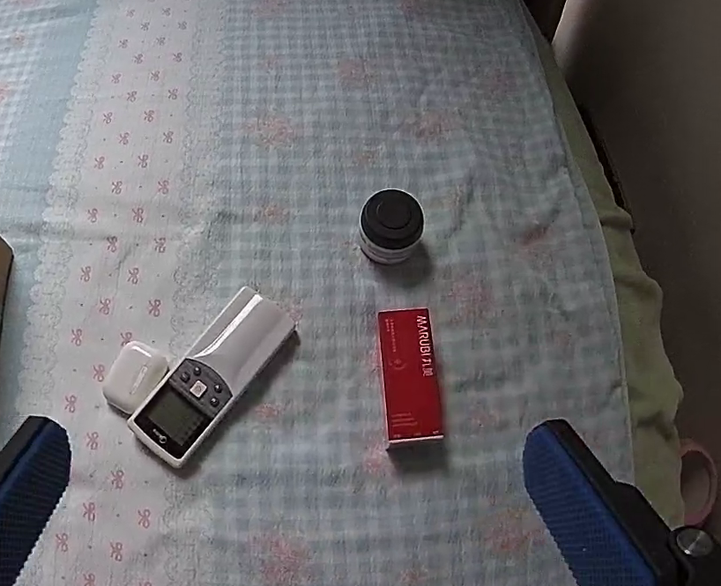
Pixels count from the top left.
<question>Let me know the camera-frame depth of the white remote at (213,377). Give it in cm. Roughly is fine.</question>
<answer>The camera is 41 centimeters from the white remote at (213,377).</answer>
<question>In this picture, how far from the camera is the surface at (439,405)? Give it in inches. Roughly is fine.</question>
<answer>Around 16 inches.</answer>
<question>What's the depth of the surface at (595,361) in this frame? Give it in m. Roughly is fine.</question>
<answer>About 0.45 meters.</answer>
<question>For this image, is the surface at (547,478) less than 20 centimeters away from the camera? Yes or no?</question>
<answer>yes</answer>
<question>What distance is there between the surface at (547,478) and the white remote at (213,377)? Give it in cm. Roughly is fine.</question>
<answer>They're about 34 centimeters apart.</answer>
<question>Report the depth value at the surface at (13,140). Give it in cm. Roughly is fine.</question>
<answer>Roughly 49 centimeters.</answer>
